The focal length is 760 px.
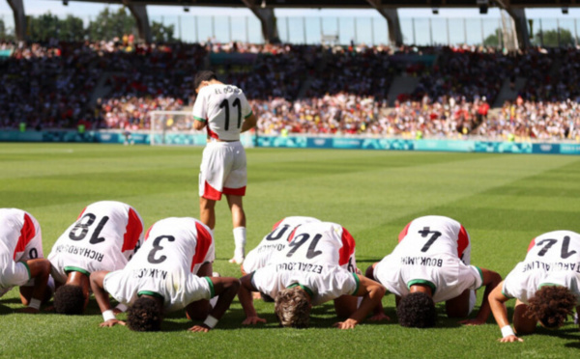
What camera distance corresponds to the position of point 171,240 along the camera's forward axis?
605 centimetres

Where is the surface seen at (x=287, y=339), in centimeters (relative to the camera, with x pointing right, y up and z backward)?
(-2, -119, -564)

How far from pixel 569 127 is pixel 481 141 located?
16.7ft

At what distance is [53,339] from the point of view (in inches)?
218

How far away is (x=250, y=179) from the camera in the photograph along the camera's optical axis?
2130 cm

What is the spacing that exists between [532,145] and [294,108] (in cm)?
1632

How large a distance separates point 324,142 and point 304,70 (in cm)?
1088

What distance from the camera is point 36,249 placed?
6.80 meters

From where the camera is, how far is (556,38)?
197 ft

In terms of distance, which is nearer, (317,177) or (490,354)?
(490,354)

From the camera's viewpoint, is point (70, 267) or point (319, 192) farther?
point (319, 192)

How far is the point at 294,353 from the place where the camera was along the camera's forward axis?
525cm

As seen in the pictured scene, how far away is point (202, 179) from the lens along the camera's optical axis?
895 centimetres

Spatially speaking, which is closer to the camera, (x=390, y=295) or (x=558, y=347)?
(x=558, y=347)

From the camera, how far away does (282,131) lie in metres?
49.0

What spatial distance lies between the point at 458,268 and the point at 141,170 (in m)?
19.0

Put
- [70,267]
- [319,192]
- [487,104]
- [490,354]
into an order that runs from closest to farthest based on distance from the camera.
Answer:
[490,354] < [70,267] < [319,192] < [487,104]

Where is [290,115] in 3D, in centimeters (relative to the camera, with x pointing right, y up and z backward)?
(3, 440, -5175)

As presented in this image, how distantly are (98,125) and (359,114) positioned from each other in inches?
708

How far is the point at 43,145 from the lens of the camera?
145 ft

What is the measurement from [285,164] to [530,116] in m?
23.5

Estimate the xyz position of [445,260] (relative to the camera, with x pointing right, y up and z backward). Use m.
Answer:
(1.26, -0.65, -6.14)

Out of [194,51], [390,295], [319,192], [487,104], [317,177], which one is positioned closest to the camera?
[390,295]
